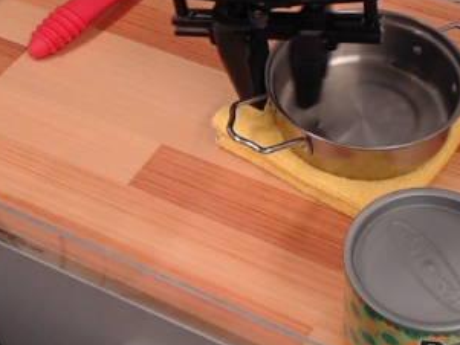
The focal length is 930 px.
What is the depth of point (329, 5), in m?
0.434
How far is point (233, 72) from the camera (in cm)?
44.7
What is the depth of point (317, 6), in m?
0.427
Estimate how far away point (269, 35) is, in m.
0.439
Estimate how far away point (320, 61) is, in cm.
43.0
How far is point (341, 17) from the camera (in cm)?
43.1
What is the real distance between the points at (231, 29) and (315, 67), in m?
0.043
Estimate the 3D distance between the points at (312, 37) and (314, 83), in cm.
2.8
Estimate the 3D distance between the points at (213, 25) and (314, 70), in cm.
5.2
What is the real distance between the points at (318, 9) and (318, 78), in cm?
3.4
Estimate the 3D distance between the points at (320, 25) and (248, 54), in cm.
4.2
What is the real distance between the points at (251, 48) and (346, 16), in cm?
5.0
